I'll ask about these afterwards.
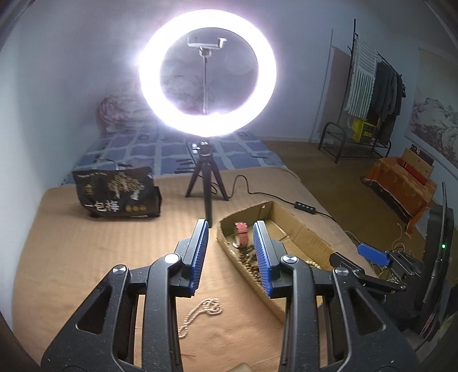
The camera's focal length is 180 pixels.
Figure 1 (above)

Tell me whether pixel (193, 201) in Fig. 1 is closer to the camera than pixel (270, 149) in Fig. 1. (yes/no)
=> Yes.
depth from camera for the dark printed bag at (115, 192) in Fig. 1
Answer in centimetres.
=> About 36.8 cm.
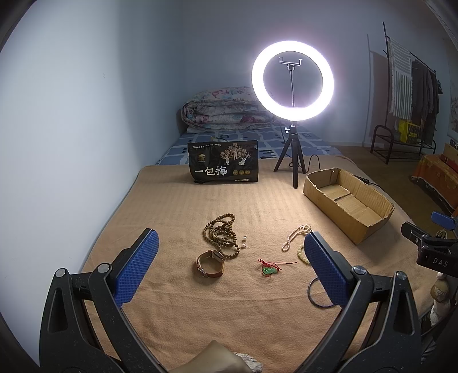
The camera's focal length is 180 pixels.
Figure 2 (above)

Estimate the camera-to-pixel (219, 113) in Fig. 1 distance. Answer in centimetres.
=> Estimated at 33.4 cm.
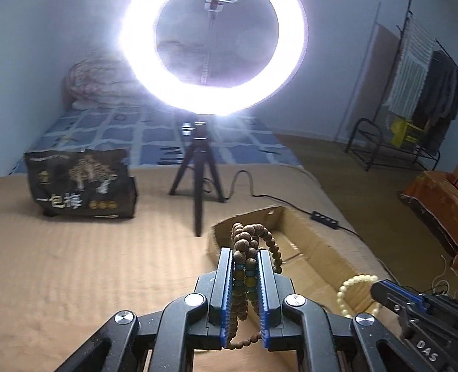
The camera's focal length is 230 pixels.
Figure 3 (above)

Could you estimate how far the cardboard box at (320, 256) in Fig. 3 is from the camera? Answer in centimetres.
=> Close to 37.0 cm.
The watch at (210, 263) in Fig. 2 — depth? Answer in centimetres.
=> I'd say 33.5 cm.
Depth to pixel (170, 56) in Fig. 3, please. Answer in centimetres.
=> Roughly 29.7 cm from the viewpoint.
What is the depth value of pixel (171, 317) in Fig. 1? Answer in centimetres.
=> It's roughly 4.7 cm from the lens.
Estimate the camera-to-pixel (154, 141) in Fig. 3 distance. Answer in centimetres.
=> Looks like 73.6 cm.
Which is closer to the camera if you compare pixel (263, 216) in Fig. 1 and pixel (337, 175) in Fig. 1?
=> Pixel (263, 216) in Fig. 1, by the look of it.
